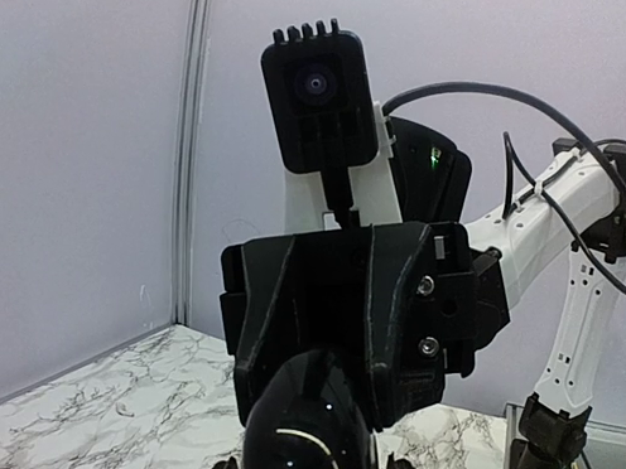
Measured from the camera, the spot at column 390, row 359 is 9 centimeters away.
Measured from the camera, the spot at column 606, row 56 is 53 centimeters away.
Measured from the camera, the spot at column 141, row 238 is 82 centimeters away.
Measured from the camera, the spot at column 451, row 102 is 66 centimeters away.
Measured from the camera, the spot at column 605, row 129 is 56 centimeters away.
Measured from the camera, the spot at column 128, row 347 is 76 centimeters away.
